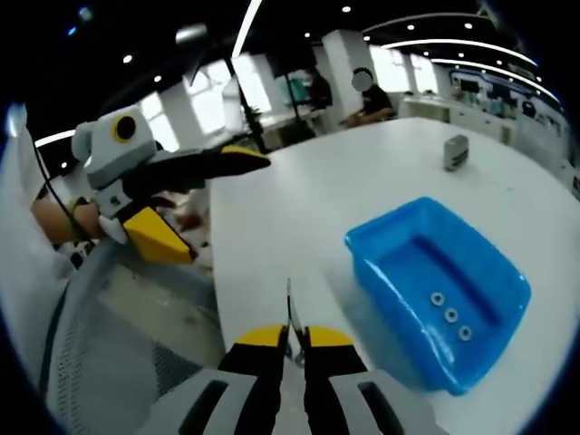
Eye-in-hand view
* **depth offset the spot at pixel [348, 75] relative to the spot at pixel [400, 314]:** 239.7 centimeters
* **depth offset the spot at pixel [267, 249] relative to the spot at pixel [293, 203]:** -8.2 centimeters
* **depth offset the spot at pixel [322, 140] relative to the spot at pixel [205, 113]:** -238.5 centimeters
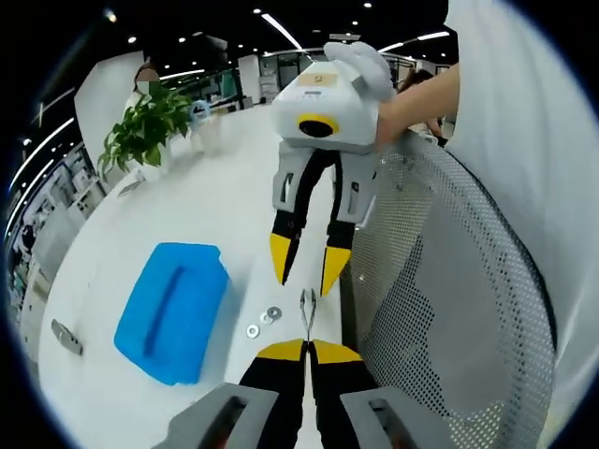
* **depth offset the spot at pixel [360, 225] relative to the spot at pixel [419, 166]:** -3.5 centimeters
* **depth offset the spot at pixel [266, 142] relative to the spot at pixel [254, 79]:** -296.1 centimeters
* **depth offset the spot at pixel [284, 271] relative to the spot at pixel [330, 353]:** 9.5 centimeters
